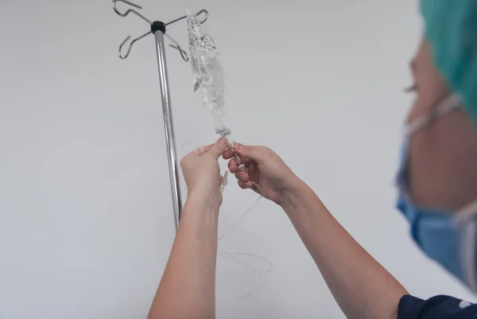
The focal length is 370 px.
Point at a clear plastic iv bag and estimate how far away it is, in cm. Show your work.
Position in the image: (207, 71)
Opposite edges: (188, 11), (223, 134)
Span in pixels = sqrt((223 - 188)**2 + (134 - 11)**2) = 128 px
True span ~ 25.0 cm
Depth = focal length * true span / span in pixels = 370 * 25.0 / 128 = 72.3 cm
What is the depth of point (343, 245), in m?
0.69
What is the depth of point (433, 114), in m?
0.40
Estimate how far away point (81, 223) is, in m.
0.97
